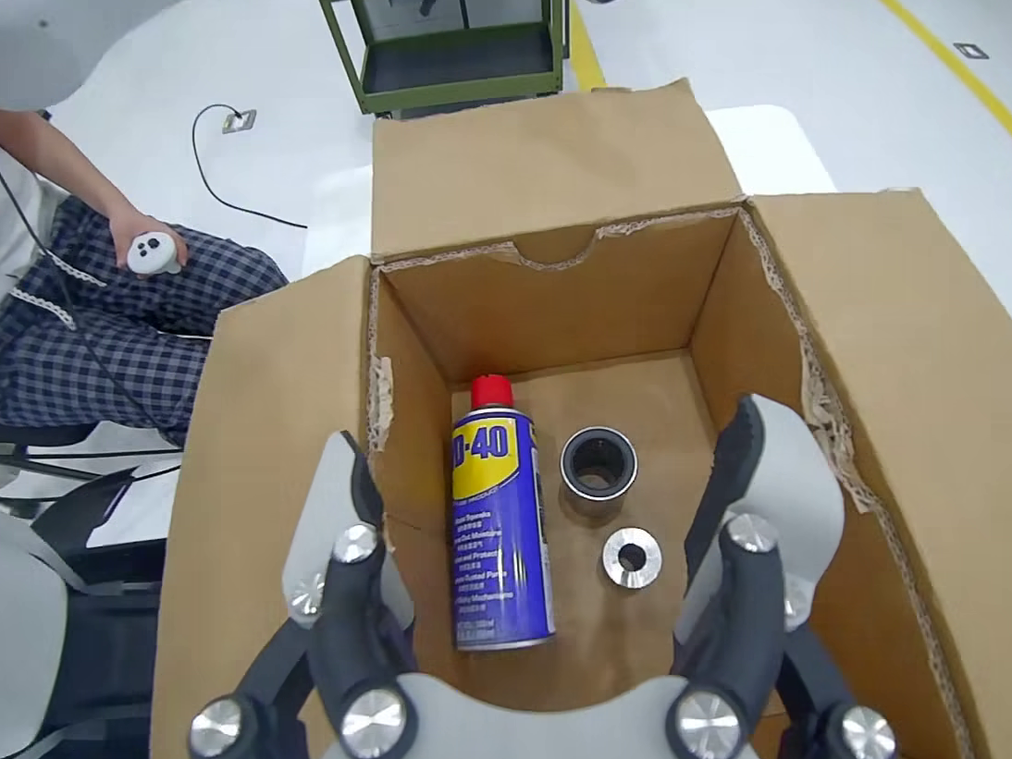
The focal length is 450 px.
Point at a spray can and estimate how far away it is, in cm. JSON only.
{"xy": [499, 533], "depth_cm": 28.2}
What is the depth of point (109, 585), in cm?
60.7
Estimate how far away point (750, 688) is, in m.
0.06
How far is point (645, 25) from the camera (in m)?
1.65
